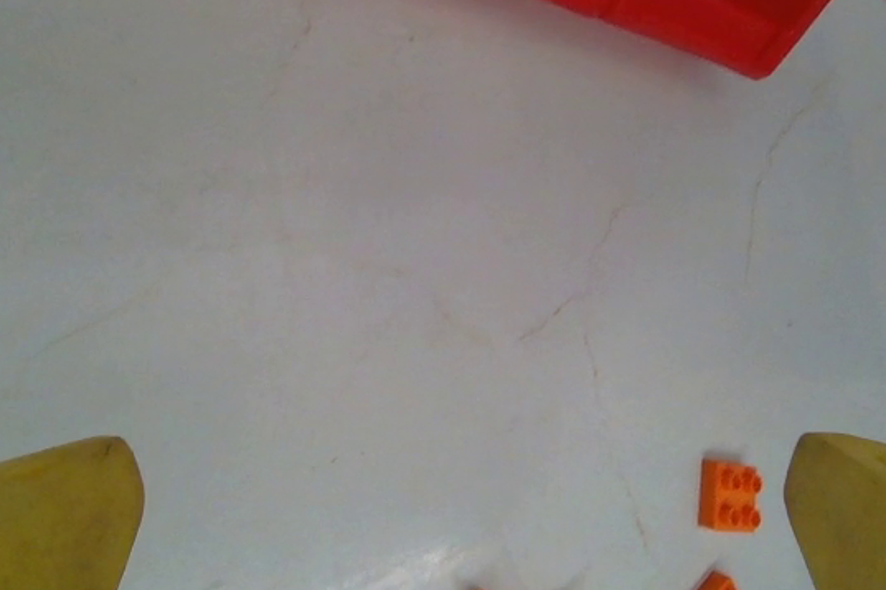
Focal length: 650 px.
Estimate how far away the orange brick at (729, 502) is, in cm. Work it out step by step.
Physical size ~ 3.2 cm
Endpoints: (728, 531), (732, 464)
Size in the image = sqrt((732 - 728)**2 + (531 - 464)**2) = 67 px
Distance from the camera = focal length * physical size / size in the image = 650 * 3.2 / 67 = 31.0 cm
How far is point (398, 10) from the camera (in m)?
0.26
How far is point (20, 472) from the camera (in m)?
0.08
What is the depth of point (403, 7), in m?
0.26
